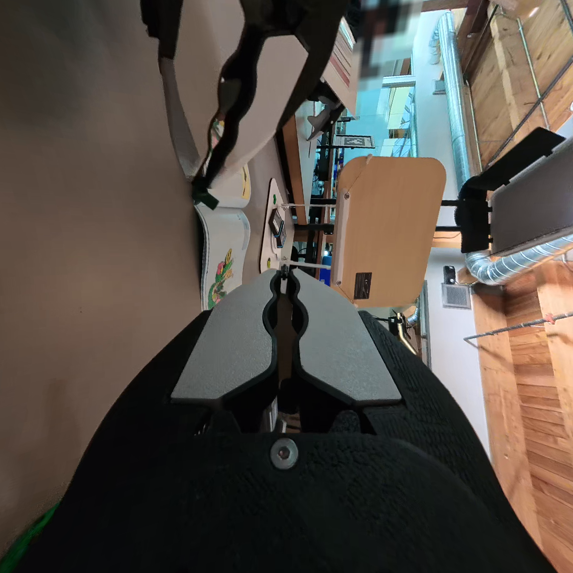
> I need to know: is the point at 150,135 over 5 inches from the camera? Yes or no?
yes
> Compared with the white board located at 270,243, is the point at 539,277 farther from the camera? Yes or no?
yes
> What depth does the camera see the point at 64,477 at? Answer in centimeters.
14.5 centimeters
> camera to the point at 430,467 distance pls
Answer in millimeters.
49 millimeters
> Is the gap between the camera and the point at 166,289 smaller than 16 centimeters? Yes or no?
no
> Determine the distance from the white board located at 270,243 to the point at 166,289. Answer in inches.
14.0 inches
